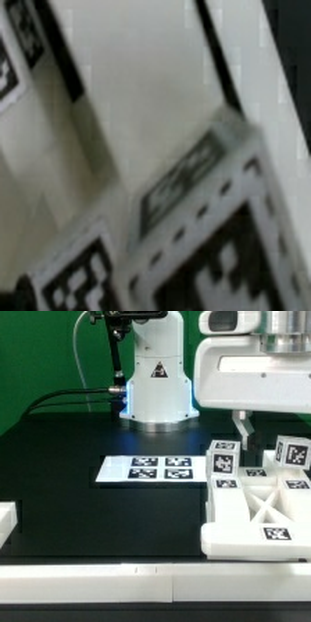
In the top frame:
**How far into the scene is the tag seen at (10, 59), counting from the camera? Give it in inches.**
around 6.8 in

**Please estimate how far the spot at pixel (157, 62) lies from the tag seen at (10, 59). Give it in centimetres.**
around 10.2 cm

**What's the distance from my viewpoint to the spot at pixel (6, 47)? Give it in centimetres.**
around 17.2 cm

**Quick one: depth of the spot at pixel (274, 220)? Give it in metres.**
around 0.069 m

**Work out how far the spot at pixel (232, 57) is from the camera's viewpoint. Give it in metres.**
around 0.163 m

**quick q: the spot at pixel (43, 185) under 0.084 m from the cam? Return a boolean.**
false

